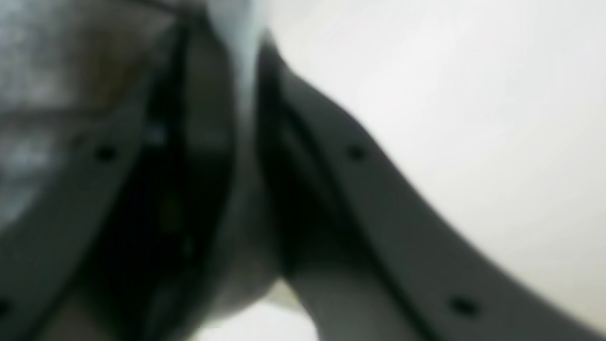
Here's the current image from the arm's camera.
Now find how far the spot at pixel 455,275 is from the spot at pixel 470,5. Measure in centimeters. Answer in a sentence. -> The distance of the spot at pixel 470,5 from the spot at pixel 455,275 is about 40.3 cm.
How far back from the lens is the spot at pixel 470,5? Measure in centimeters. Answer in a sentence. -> The distance from the camera to the spot at pixel 470,5 is 43.3 cm.
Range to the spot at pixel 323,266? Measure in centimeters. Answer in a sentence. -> The distance from the camera to the spot at pixel 323,266 is 8.6 cm.
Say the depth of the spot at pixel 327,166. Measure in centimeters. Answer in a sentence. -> The z-distance from the camera to the spot at pixel 327,166 is 8.3 cm.
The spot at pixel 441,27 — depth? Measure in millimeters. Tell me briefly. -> The spot at pixel 441,27 sits 449 mm from the camera.
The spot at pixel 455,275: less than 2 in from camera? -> No
